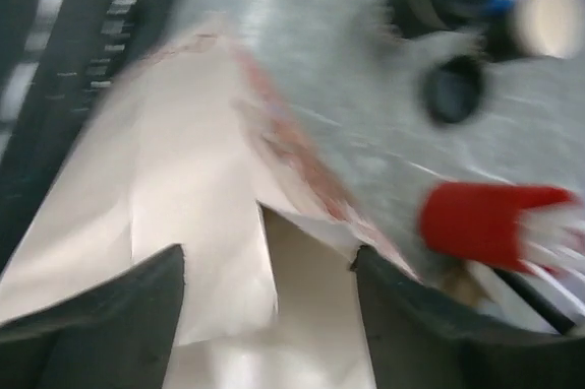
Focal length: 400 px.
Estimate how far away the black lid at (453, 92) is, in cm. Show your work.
True size ≈ 9.0 cm
Endpoints: (453, 57), (453, 123)
Apparent size = 123 - 57 = 66 px
Depth = focal length * true size / apparent size = 400 * 9.0 / 66 = 54.5 cm
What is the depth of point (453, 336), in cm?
6.7
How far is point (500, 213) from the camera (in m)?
0.43
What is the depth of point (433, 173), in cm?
57.2
